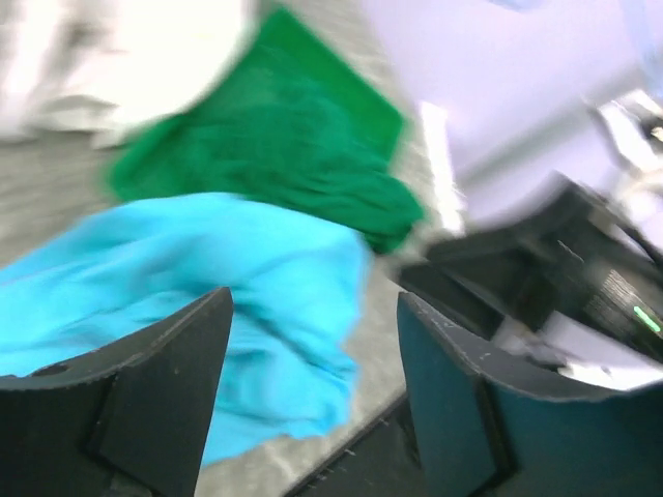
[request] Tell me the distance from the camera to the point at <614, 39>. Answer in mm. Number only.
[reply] 537
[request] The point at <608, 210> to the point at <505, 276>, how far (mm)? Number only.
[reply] 63
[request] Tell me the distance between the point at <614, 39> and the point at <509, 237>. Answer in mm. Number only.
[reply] 494
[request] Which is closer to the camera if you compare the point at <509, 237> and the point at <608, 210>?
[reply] point at <608, 210>
